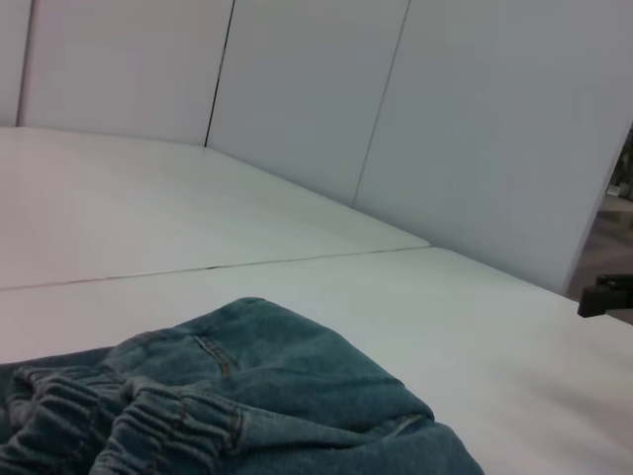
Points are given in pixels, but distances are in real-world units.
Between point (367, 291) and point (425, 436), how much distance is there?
35.4 centimetres

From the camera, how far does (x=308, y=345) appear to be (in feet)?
1.204

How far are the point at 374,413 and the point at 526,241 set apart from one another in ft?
2.129

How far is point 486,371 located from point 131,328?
0.302 metres

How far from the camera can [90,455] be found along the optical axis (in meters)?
0.205

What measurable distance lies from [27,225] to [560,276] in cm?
69.5

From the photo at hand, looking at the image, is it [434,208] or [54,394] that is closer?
[54,394]

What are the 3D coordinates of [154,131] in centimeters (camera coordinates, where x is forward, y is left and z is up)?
(119.0, 30.4, 21.6)

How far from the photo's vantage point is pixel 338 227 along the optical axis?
912 mm

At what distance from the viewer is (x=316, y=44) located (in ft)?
3.588

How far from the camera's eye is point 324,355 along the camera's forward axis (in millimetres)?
346

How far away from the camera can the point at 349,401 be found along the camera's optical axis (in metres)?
0.312

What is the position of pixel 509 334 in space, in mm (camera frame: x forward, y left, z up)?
(639, -211, -99)

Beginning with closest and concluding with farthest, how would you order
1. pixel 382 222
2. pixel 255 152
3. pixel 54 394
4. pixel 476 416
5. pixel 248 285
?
pixel 54 394, pixel 476 416, pixel 248 285, pixel 382 222, pixel 255 152

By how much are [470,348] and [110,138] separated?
0.800 metres

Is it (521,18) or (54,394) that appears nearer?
(54,394)

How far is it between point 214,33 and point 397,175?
481mm

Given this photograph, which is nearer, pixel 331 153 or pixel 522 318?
pixel 522 318

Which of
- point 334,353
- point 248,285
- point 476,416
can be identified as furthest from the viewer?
point 248,285

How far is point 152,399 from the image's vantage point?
0.691ft

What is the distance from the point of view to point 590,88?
0.825 m

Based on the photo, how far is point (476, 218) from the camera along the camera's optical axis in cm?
93.7

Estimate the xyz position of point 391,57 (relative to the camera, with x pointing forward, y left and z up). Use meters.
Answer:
(1.007, -0.135, 0.304)
